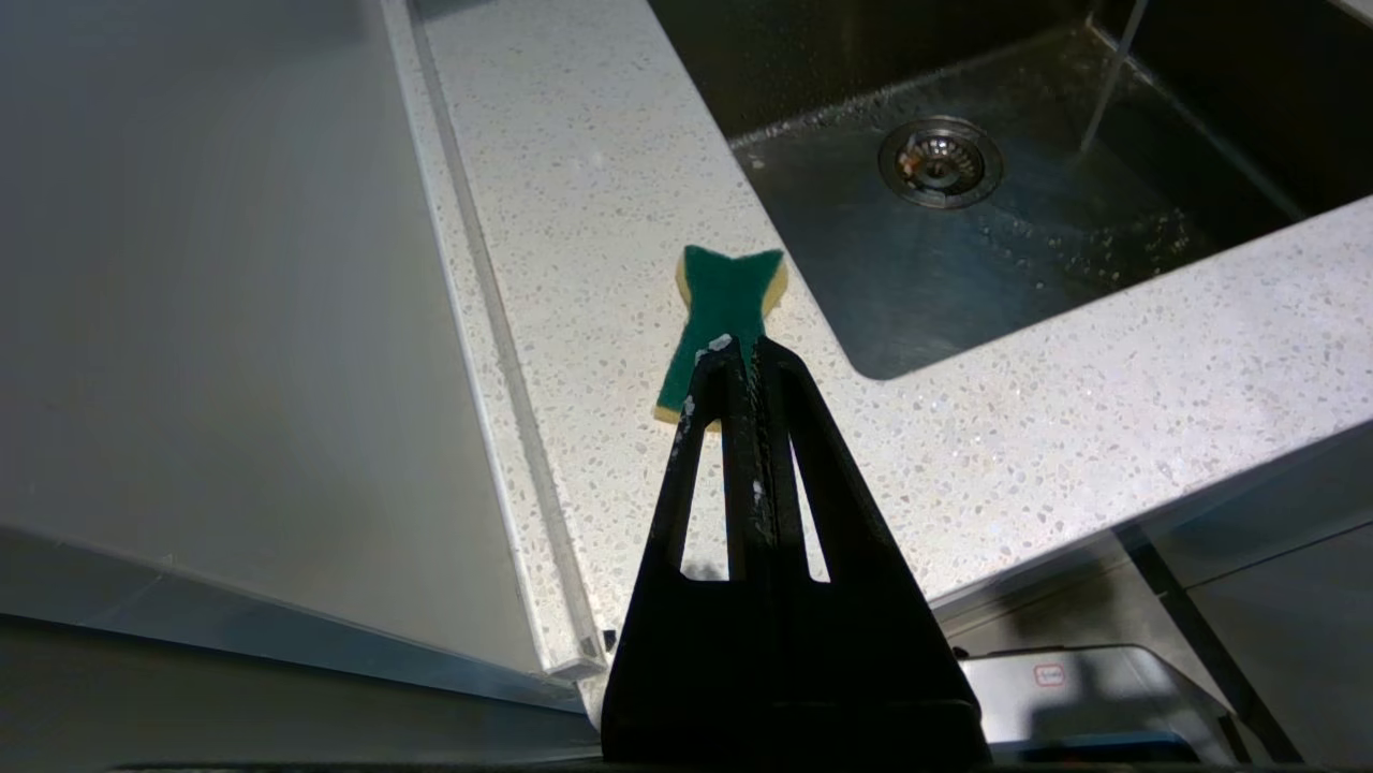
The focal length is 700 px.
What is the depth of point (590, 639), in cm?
27.2
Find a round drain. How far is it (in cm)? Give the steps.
Pixel: (941, 157)
Edge pixels: (880, 162), (1002, 162)
Size in pixels = 1002 - 880 = 122 px
Physical size ≈ 11.8 cm
Depth = focal length · physical size / size in pixels = 700 · 11.8 / 122 = 67.7 cm
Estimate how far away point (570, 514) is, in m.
0.316
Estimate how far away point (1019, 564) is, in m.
0.291
